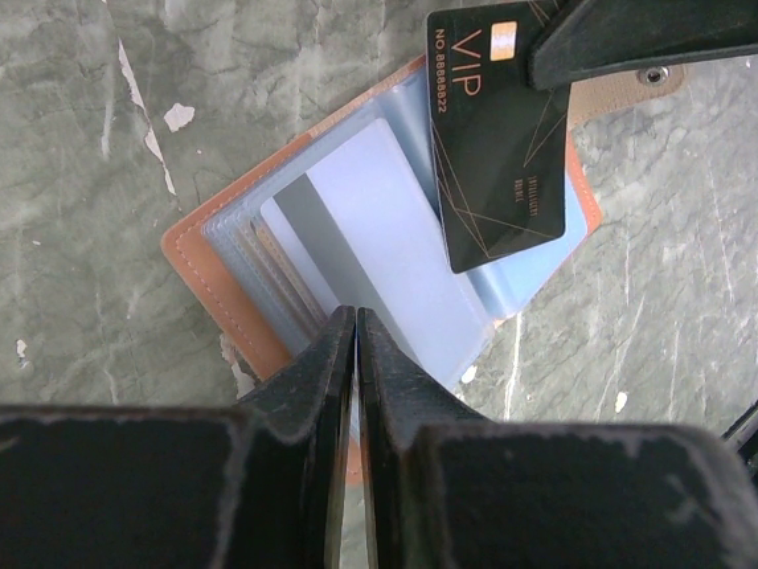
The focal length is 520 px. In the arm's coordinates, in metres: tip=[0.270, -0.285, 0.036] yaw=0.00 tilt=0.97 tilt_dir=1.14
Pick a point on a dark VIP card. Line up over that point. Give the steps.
Dark VIP card: pixel (499, 129)
Going straight down, the gripper lands at: (322, 309)
Gap right in the picture ≈ 0.054 m
Gap up in the picture ≈ 0.061 m
Picture right, in the arm's axes = (cos(yaw), sin(yaw)) = (cos(0.00), sin(0.00)) = (1.000, 0.000)
Picture up, in the arm's axes = (-sin(yaw), cos(yaw)) = (0.000, 1.000)
Move = gap right · picture right + gap up · picture up = 0.054 · (1.000, 0.000) + 0.061 · (0.000, 1.000) = (0.054, 0.061) m
New position = tip + move = (0.270, -0.285) + (0.054, 0.061) = (0.324, -0.224) m
Length of the move = √(0.054² + 0.061²) = 0.081 m
Lined up to begin with (within 0.02 m)? 0.081 ≥ 0.02, so no
